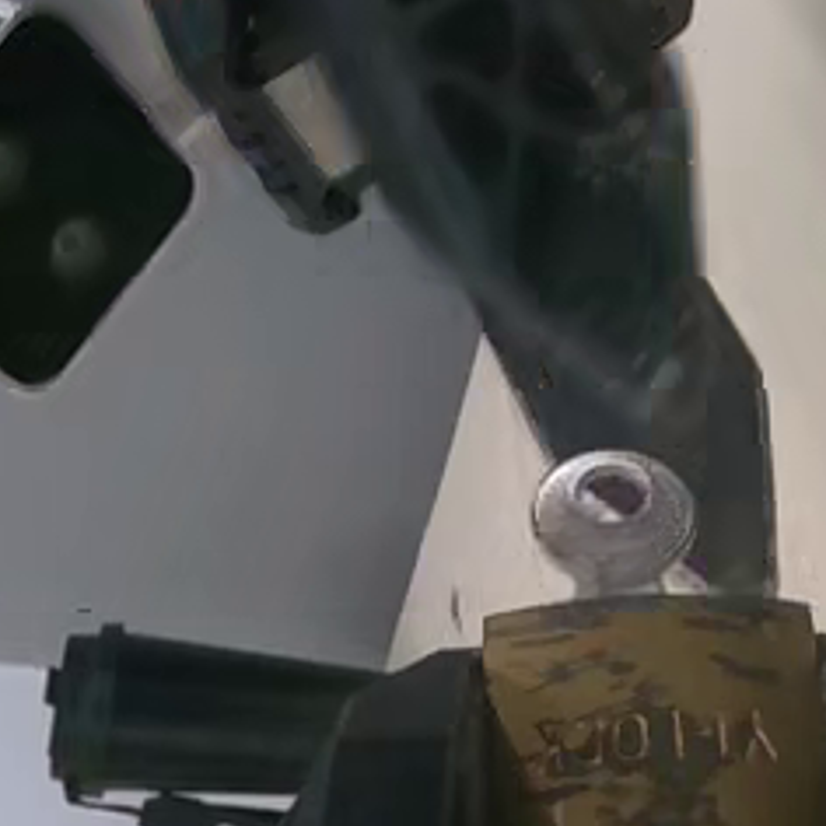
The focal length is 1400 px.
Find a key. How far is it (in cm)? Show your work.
Position in the image: (624, 523)
Edges: (533, 523), (694, 523)
Apparent size = 694 - 533 = 161 px
Actual size ≈ 1.3 cm
Depth = focal length · actual size / apparent size = 1400 · 1.3 / 161 = 11.3 cm
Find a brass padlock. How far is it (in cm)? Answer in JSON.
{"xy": [652, 817], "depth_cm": 8.7}
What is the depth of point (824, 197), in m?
0.29
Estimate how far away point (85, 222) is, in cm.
18.6
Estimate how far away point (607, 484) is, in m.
0.11
